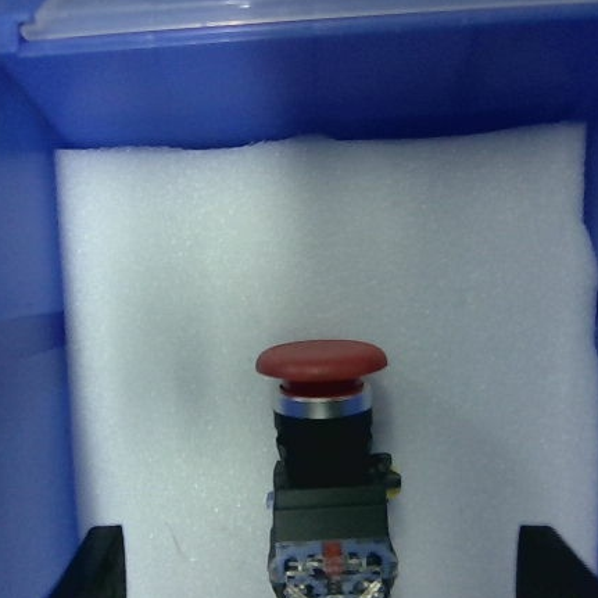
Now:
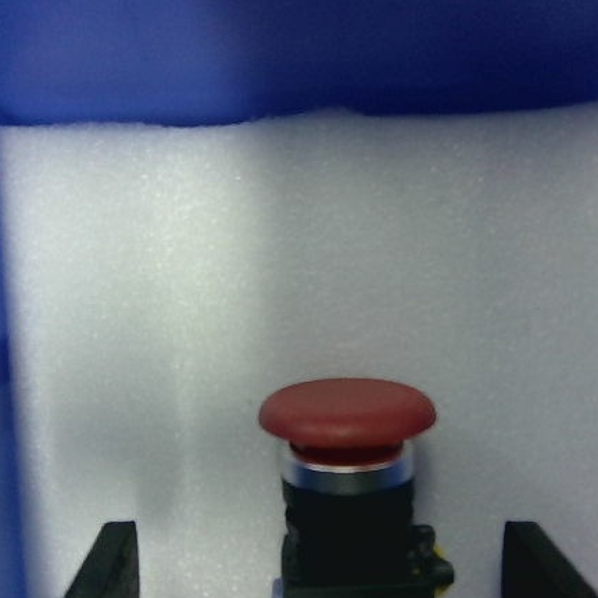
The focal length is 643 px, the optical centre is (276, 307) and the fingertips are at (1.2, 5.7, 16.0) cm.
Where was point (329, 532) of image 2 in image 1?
[307, 448]
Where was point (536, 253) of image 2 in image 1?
[468, 244]
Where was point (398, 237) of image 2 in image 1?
[363, 232]
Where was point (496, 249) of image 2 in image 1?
[437, 241]
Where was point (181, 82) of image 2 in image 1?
[198, 117]
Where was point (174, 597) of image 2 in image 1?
[191, 512]
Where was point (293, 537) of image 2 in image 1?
[282, 456]
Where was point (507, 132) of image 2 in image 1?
[444, 152]
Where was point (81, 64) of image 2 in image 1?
[124, 104]
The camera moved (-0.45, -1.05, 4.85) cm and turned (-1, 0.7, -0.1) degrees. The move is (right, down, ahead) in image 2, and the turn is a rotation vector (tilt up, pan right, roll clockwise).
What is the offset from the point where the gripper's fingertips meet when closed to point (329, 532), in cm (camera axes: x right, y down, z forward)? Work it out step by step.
Match in image 1: (307, 448)
Lens distortion: small
Corrected for the turn = (307, 448) rotated by (1, -0.7, 0.1) degrees = (299, 436)
Shift in y = 436 − 532 = -96 px
Pixels from centre = 436 − 307 = 129 px
Depth = (focal length × move down − pixels from centre × move ahead) / shift = (643 × (-1.05) − 129 × 4.85) / (-96) = (-675.15 − 625.65) / (-96) = -1300.8 / (-96) = 13.5 cm
Right of the camera = (x − centre x) × depth / focal length = (329 − 276) × 13.5 / 643 = 1.1 cm
Down from the camera = (y − centre y) × depth / focal length = (532 − 307) × 13.5 / 643 = 4.7 cm
Offset = (right, down, depth) − fingertips = (1.1, 4.7, 13.5) − (1.2, 5.7, 16.0) = (-0.1, -1.0, -2.5) cm
Between the fingers? maybe
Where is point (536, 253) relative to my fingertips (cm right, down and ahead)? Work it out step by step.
Match in image 1: (468, 244)
Lens distortion: small
Corrected for the turn = (468, 244) rotated by (1, -0.7, 0.1) degrees = (460, 233)
Shift in x = 460 − 536 = -76 px
Pixels from centre = 460 − 276 = 184 px
Depth = (focal length × move right − pixels from centre × move ahead) / shift = (643 × (-0.45) − 184 × 4.85) / (-76) = (-289.35 − 892.4) / (-76) = -1181.75 / (-76) = 15.5 cm
Right of the camera = (x − centre x) × depth / focal length = (536 − 276) × 15.5 / 643 = 6.3 cm
Down from the camera = (y − centre y) × depth / focal length = (253 − 307) × 15.5 / 643 = -1.3 cm
Offset = (right, down, depth) − fingertips = (6.3, -1.3, 15.5) − (1.2, 5.7, 16.0) = (5.1, -7.0, -0.5) cm
Between the fingers? no
